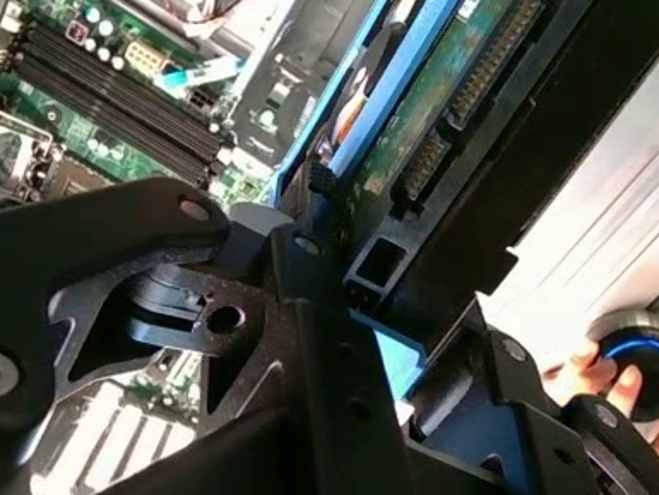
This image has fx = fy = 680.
greater camera distance (the point at (120,105), the point at (161,194)): the point at (120,105)
farther one between the point at (476,180) and the point at (290,4): the point at (290,4)
shallower of the point at (67,280) and the point at (447,202): the point at (67,280)
straight-line distance the point at (247,89) to the point at (67,280): 21.0 centimeters
